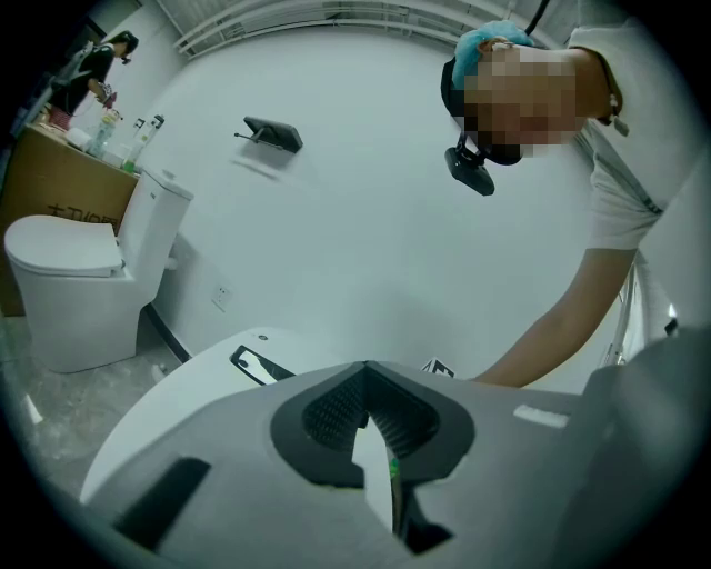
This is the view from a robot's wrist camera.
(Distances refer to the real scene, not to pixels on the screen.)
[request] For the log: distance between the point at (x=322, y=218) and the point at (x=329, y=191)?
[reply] 9.9 centimetres
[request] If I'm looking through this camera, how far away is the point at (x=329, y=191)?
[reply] 52.5 centimetres
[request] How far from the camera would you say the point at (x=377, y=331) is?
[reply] 51.5 centimetres
